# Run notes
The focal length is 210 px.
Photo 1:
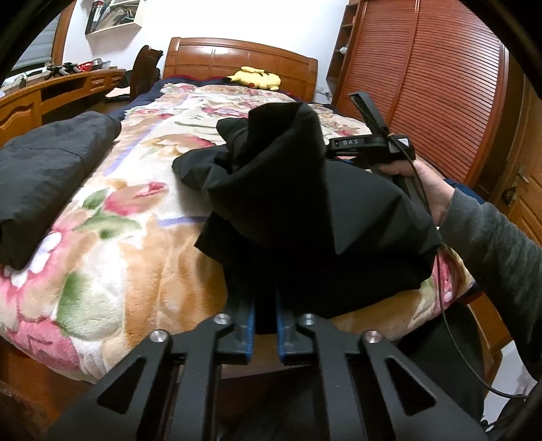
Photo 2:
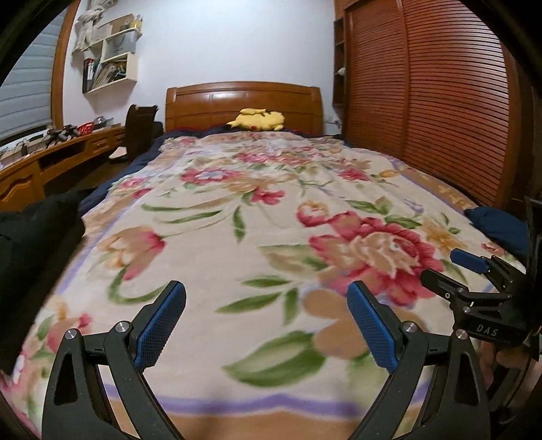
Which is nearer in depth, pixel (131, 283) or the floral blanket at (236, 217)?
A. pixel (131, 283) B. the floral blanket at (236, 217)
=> A.
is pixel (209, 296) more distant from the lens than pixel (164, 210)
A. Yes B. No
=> B.
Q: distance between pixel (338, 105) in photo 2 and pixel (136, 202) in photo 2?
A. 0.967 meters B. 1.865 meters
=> B.
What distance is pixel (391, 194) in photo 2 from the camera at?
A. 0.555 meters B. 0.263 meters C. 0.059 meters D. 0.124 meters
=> A.
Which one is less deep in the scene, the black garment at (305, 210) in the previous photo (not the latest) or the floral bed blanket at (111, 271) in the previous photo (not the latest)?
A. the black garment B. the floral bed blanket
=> A.
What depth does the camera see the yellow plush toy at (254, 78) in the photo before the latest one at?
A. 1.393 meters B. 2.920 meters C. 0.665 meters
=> A.
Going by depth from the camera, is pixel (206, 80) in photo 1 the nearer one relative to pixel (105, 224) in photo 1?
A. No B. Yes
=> A.
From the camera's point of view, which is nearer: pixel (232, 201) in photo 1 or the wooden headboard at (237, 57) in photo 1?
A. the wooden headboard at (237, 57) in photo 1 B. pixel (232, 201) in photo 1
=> B.
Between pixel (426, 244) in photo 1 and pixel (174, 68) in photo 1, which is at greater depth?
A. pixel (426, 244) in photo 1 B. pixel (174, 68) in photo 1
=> B.
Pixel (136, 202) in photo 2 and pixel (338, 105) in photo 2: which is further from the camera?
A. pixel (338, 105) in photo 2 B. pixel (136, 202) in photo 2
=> A.
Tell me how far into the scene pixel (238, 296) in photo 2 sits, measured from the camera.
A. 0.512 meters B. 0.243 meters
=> B.
